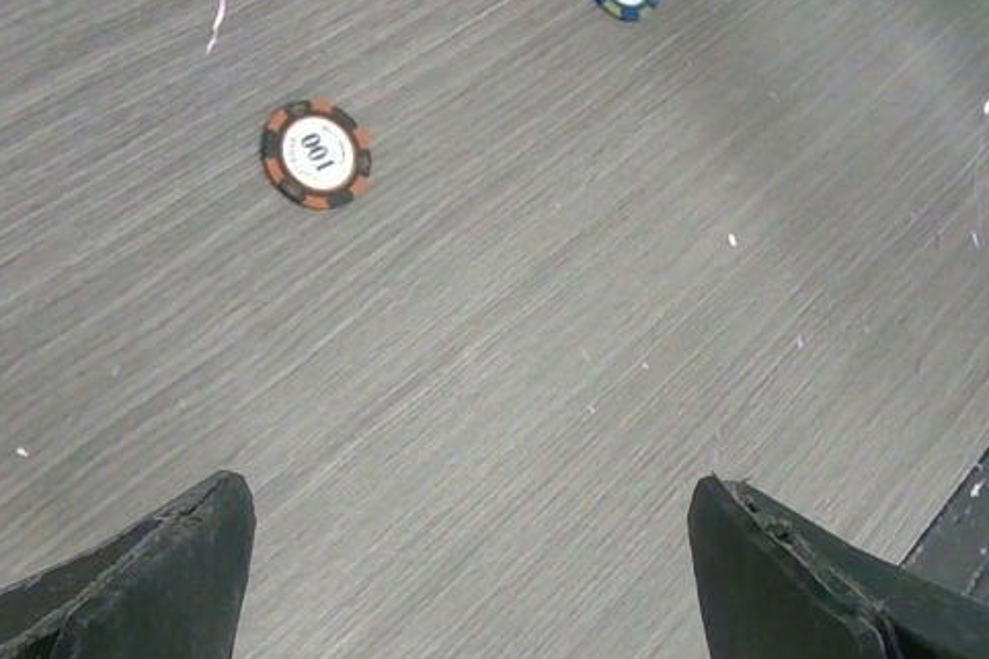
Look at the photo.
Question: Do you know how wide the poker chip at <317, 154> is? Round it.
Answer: 4 centimeters

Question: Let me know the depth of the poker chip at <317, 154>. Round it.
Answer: 32 centimeters

